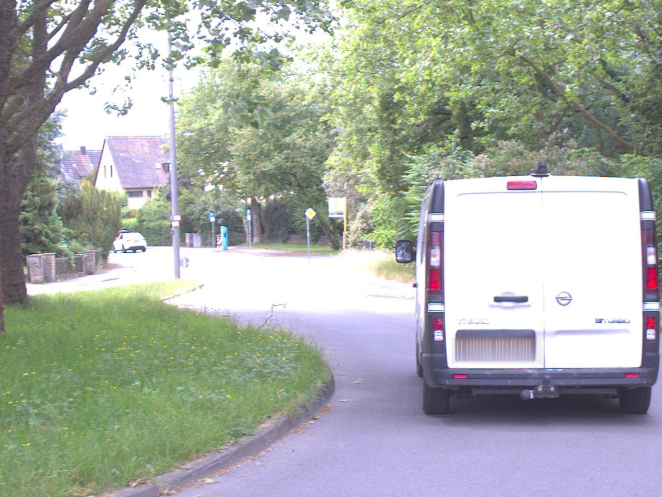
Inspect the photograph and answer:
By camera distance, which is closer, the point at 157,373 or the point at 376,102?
the point at 157,373

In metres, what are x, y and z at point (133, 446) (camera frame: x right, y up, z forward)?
(-1.19, -1.18, 9.86)

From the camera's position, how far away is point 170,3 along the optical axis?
35794 millimetres

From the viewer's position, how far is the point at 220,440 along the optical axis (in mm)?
10627

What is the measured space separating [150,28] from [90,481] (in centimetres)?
2446

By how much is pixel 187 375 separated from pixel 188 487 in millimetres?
4610

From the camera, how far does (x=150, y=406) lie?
11646 millimetres

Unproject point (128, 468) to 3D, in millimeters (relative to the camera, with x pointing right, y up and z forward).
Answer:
(-1163, -1257, 9417)

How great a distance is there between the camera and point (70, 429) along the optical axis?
10.3m

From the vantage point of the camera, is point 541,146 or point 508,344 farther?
point 541,146

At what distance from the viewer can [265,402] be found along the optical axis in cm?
1206

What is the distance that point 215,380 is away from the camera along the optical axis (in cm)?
1323

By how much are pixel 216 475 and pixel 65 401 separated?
9.01 feet

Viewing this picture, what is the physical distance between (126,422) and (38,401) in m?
1.16

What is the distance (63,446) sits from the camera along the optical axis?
9.86m

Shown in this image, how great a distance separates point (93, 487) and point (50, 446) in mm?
823

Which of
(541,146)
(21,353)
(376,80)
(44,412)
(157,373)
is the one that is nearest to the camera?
(44,412)

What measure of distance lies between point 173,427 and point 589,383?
11.1ft

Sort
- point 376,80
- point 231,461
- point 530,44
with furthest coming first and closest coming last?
point 376,80 → point 530,44 → point 231,461

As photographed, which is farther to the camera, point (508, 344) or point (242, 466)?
point (508, 344)

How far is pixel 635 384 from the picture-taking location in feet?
39.8

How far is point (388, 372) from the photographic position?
17.6m

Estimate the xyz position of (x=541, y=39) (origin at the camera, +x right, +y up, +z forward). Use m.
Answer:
(4.48, 4.43, 35.00)
